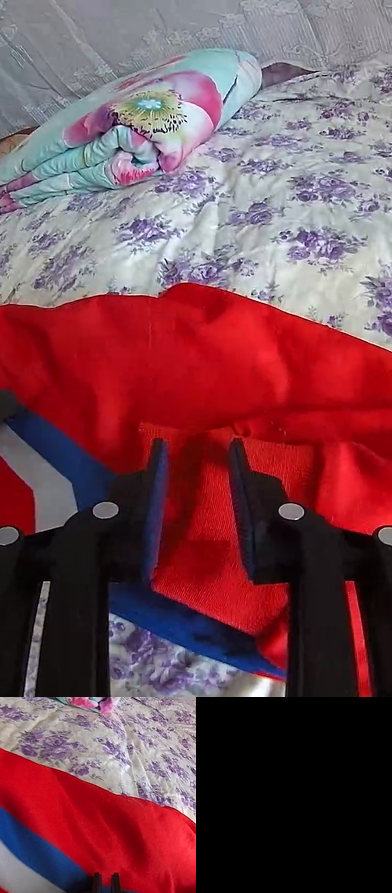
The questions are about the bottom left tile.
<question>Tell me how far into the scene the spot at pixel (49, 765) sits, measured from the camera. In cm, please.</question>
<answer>18.4 centimetres</answer>
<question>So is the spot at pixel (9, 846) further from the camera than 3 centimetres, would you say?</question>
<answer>yes</answer>
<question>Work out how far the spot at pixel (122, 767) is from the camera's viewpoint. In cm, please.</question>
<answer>24.6 centimetres</answer>
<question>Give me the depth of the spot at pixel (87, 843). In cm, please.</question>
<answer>11.6 centimetres</answer>
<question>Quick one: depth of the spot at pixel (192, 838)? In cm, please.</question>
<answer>19.8 centimetres</answer>
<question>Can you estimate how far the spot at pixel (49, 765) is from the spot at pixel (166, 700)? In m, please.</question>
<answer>0.636 metres</answer>
